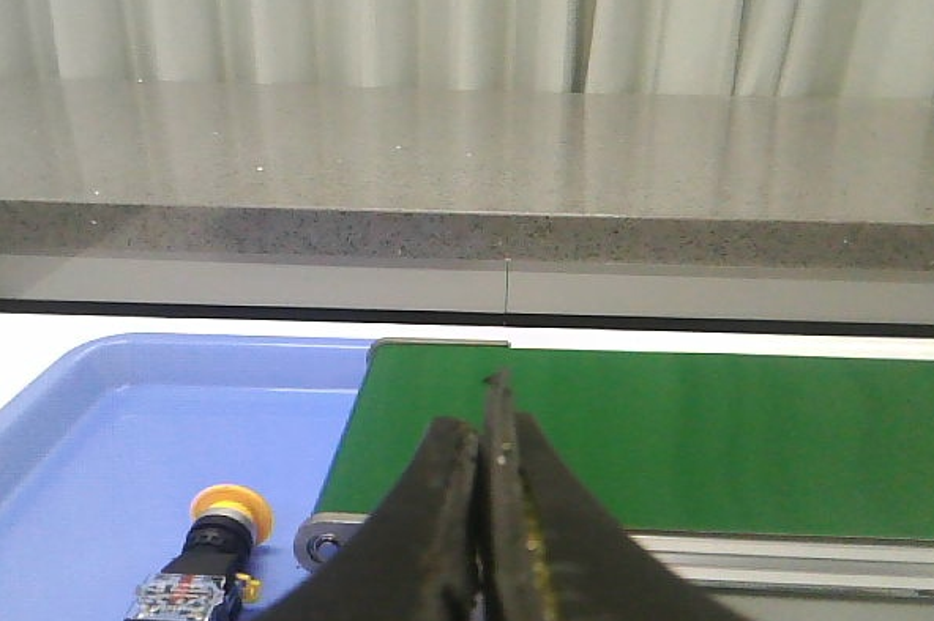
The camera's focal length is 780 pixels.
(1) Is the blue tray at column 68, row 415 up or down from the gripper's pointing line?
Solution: Down.
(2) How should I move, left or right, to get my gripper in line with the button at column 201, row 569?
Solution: Left.
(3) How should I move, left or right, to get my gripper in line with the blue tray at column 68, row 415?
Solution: Left.
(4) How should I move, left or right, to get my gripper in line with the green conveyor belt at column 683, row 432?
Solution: Right.
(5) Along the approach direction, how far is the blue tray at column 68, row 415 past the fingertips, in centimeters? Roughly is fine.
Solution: 32 centimeters.
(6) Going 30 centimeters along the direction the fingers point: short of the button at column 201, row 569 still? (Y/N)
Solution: N.
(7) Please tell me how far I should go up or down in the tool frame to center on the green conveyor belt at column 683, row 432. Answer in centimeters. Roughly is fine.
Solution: Down 12 centimeters.
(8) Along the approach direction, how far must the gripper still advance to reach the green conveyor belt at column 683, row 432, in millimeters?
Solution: 218 millimeters.
